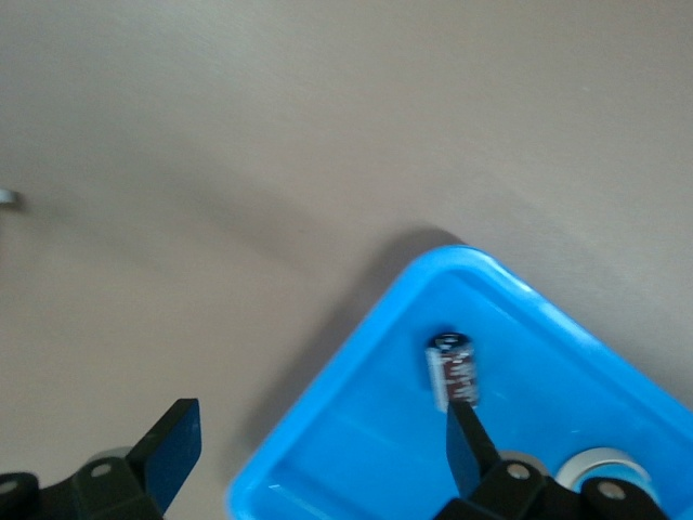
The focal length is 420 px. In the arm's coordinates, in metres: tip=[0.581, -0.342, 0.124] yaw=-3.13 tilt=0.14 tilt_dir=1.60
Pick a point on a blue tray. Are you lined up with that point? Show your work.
Blue tray: at (357, 452)
Where the gripper would land: (334, 311)
Error right in the image ~ 0.015 m
Error up in the image ~ -0.113 m
Image right, in the arm's axes = (cos(yaw), sin(yaw)) = (cos(-3.13), sin(-3.13)) = (-1.000, -0.012)
Image up, in the arm's axes = (-sin(yaw), cos(yaw)) = (0.012, -1.000)
Move = error right * image right + error up * image up = 0.015 * (-1.000, -0.012) + (-0.113) * (0.012, -1.000) = (-0.016, 0.113) m
Goal = tip + move = (0.581, -0.342) + (-0.016, 0.113) = (0.565, -0.229) m
Length of the move = sqrt((-0.016)**2 + 0.113**2) = 0.114 m
Lined up (within 0.02 m)? 0.114 >= 0.02, so no
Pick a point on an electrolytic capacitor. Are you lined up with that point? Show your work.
Electrolytic capacitor: at (448, 351)
Where the gripper would land: (334, 311)
Error right in the image ~ 0.073 m
Error up in the image ~ -0.017 m
Image right, in the arm's axes = (cos(yaw), sin(yaw)) = (cos(-3.13), sin(-3.13)) = (-1.000, -0.012)
Image up, in the arm's axes = (-sin(yaw), cos(yaw)) = (0.012, -1.000)
Move = error right * image right + error up * image up = 0.073 * (-1.000, -0.012) + (-0.017) * (0.012, -1.000) = (-0.073, 0.016) m
Goal = tip + move = (0.581, -0.342) + (-0.073, 0.016) = (0.508, -0.326) m
Length of the move = sqrt((-0.073)**2 + 0.016**2) = 0.075 m
Lined up (within 0.02 m)? 0.075 >= 0.02, so no
